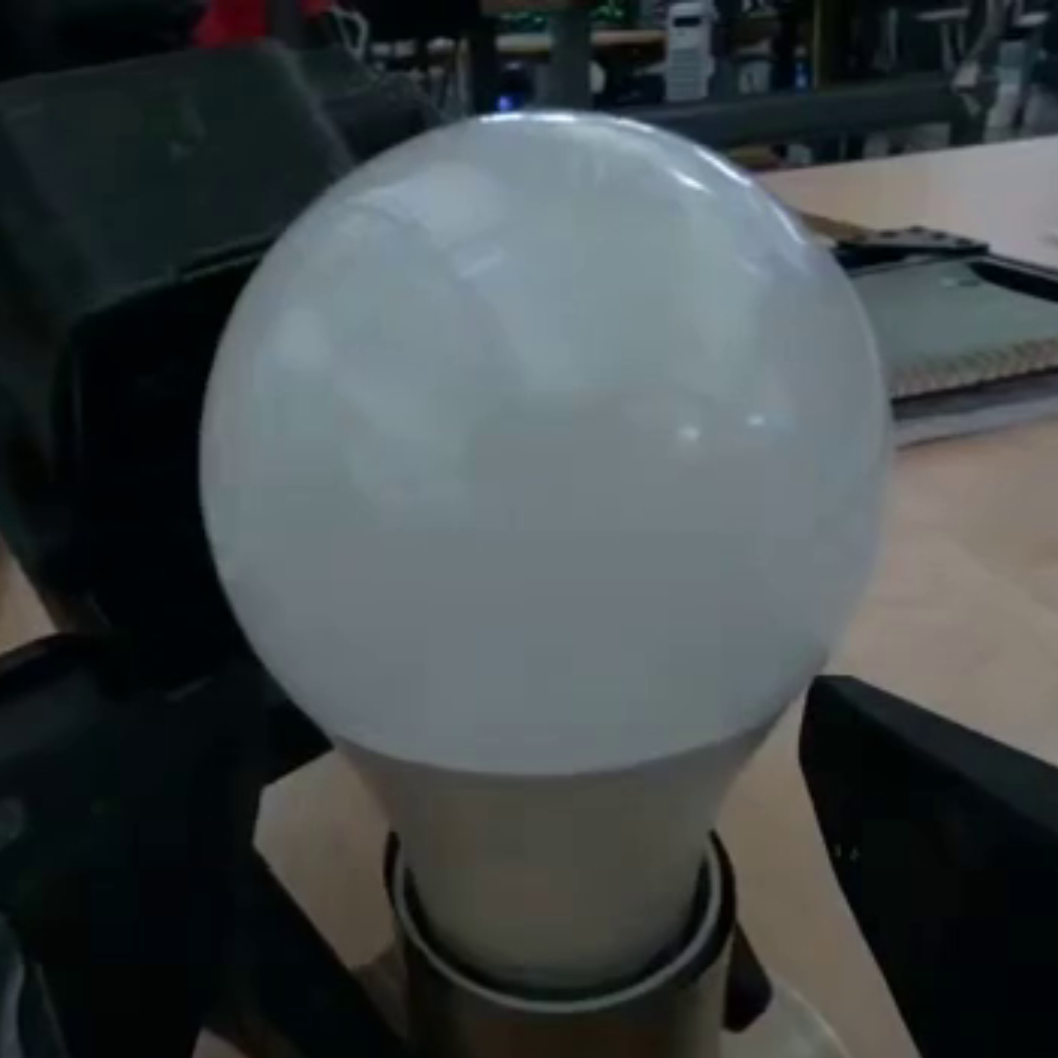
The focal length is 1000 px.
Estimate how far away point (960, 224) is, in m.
0.713
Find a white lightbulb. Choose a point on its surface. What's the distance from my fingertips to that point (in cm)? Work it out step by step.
Where the fingertips would meet: pixel (530, 719), depth ≈ 10.9 cm
White lightbulb: pixel (553, 480), depth ≈ 7.0 cm
Ahead = object depth - fingertip depth = 7.0 - 10.9 = -3.9 cm
Right of the fingertips ≈ -0.2 cm
Down from the fingertips ≈ -2.3 cm
Total distance = √(ahead² + right² + down²) = √((-3.9)² + (-0.2)² + (-2.3)²) = 4.5 cm
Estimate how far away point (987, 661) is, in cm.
26.4
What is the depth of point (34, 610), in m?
0.323
